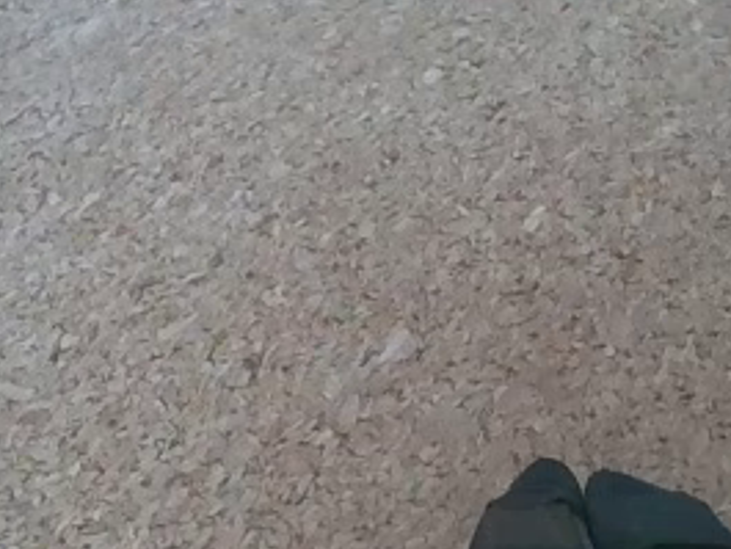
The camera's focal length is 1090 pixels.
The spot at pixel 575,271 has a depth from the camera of 0.13 meters.
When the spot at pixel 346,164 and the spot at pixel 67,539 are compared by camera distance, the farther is the spot at pixel 346,164.
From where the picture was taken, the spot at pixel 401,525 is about 0.11 meters away.
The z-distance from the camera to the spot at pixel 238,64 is 0.18 meters.
